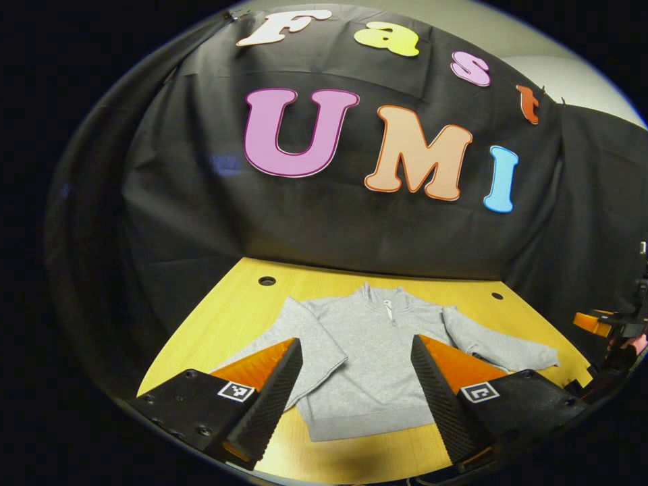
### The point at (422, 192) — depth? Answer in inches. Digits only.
22.4

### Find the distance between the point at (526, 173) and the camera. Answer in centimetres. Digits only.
49.2

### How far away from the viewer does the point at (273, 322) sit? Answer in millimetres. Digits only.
429

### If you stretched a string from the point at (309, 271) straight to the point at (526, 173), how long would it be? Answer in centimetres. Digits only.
89.7

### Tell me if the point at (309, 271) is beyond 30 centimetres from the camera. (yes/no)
yes

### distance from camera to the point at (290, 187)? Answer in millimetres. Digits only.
591

